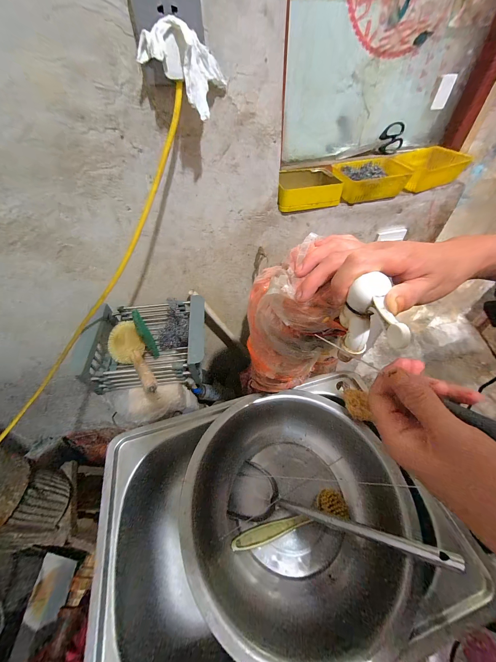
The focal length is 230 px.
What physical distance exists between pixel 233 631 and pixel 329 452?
0.303 m

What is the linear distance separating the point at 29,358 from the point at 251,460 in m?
0.669

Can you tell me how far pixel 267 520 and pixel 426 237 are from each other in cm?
81.6

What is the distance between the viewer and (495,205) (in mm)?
988

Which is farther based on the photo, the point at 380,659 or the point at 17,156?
the point at 17,156

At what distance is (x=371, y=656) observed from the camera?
0.859 feet

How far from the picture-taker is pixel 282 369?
1.294ft

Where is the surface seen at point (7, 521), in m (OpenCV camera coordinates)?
(-0.402, 0.318, 0.384)

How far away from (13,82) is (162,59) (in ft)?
0.679

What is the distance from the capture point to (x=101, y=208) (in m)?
0.436

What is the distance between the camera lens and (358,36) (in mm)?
456

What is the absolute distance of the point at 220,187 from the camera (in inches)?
18.01

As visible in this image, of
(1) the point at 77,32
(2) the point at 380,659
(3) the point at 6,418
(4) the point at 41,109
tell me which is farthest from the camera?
(3) the point at 6,418

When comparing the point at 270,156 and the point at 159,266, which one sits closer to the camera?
the point at 270,156

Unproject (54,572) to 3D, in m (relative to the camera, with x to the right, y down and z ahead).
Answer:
(-0.552, 0.687, 0.657)

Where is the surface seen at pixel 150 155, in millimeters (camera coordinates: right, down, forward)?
(-169, -304, 399)

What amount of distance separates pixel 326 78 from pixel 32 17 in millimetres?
497

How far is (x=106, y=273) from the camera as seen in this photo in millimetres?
524

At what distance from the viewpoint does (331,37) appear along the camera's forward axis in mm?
444

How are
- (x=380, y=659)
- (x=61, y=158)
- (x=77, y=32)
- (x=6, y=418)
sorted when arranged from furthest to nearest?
(x=6, y=418) → (x=61, y=158) → (x=77, y=32) → (x=380, y=659)

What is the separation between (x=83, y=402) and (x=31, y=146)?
803 millimetres

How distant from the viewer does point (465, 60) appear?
51.6 centimetres

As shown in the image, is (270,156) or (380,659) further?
(270,156)
